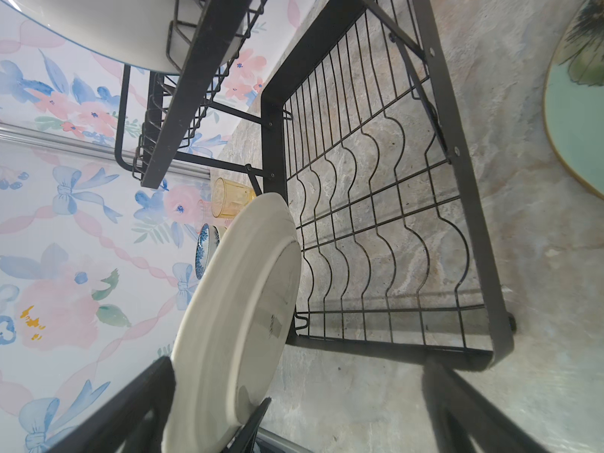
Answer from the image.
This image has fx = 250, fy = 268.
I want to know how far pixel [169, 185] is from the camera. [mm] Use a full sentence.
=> Seen from the camera, pixel [169, 185] lies at a depth of 888mm.
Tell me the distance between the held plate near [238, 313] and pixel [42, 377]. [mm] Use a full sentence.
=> The actual distance between the held plate near [238, 313] and pixel [42, 377] is close to 731mm.
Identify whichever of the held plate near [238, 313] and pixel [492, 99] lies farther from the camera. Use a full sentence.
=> Of the held plate near [238, 313] and pixel [492, 99], the one with the larger depth is pixel [492, 99].
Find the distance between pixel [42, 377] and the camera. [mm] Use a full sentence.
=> Looking through the camera, pixel [42, 377] is about 553mm away.
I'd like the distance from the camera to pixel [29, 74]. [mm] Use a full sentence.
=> From where the picture was taken, pixel [29, 74] is about 556mm away.
